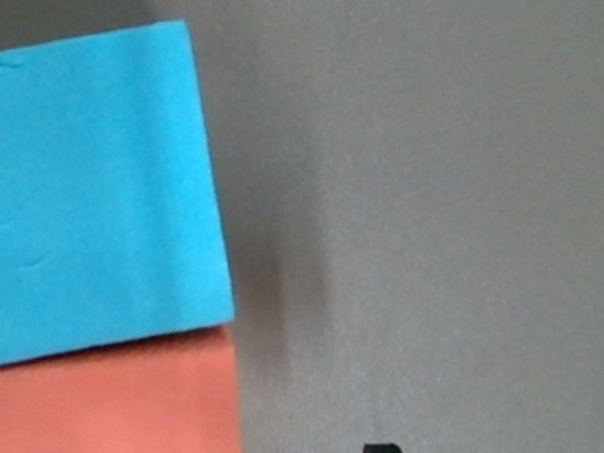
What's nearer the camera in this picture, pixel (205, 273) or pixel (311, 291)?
pixel (205, 273)
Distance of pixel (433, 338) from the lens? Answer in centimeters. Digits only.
20.8
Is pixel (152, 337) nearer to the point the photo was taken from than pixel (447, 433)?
yes
